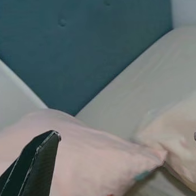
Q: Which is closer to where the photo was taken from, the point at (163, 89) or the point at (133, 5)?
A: The point at (163, 89)
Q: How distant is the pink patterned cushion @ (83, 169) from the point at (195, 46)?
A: About 75.6cm
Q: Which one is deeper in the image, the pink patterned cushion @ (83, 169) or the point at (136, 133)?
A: The point at (136, 133)
